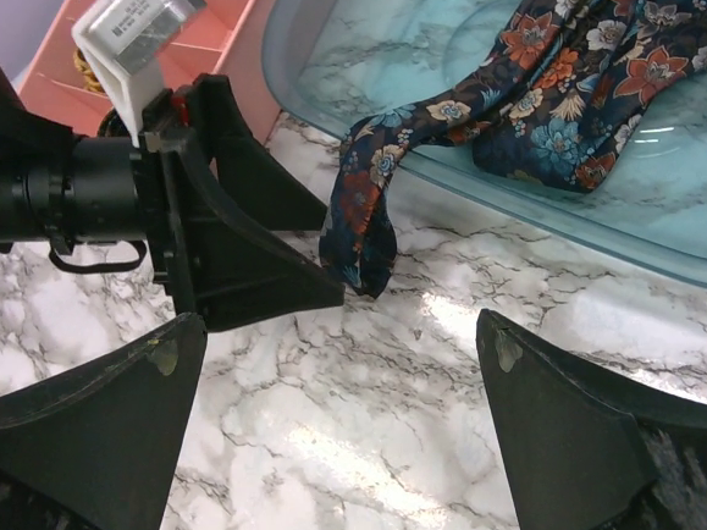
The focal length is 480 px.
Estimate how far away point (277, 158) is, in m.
0.396
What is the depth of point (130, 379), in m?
0.101
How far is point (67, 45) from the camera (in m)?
0.443
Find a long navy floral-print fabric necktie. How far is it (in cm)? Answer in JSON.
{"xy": [600, 37], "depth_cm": 27.4}
